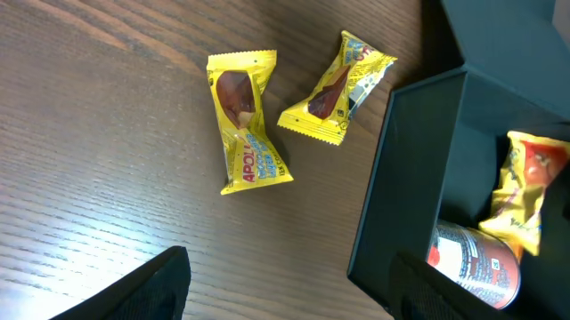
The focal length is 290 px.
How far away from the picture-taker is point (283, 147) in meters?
0.247

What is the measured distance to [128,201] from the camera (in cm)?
21.0

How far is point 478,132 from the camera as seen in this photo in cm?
30.7

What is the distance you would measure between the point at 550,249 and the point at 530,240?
17 mm

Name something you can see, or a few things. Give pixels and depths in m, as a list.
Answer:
- lettered packet (244, 120): 0.210 m
- tilted packet (337, 89): 0.222 m

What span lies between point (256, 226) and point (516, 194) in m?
0.262

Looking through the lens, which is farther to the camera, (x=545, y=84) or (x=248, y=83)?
(x=545, y=84)

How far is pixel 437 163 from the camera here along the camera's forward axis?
204 millimetres

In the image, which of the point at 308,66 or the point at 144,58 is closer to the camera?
the point at 144,58

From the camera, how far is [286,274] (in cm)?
24.6

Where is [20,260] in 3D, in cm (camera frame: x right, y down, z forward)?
(-17.7, 6.7, 19.0)

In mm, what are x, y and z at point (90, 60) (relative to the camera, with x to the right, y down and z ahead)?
(-140, -72, 204)

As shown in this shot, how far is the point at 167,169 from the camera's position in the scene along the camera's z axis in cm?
21.8

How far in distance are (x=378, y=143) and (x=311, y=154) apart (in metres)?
0.069

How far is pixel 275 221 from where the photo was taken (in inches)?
9.60

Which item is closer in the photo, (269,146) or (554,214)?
(269,146)

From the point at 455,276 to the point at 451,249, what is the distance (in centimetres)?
2.1

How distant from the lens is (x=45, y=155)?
0.195 m
